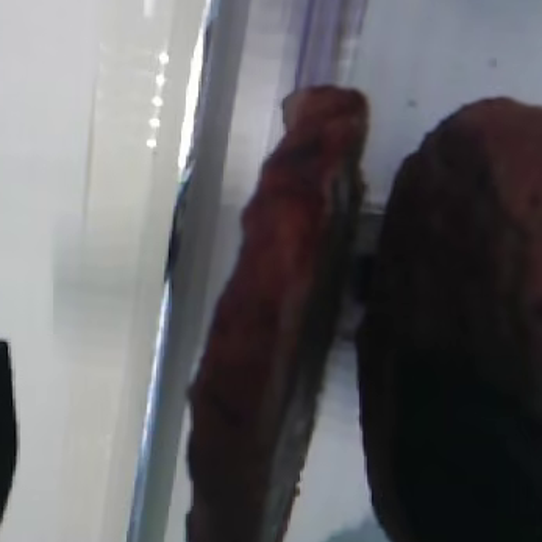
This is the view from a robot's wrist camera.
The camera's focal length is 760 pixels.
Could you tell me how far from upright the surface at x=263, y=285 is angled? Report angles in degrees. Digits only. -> 46
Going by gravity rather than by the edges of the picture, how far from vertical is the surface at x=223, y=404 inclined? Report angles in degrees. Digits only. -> 57
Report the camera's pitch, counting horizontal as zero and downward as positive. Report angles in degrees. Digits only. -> 74
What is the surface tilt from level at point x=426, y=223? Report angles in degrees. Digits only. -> 89
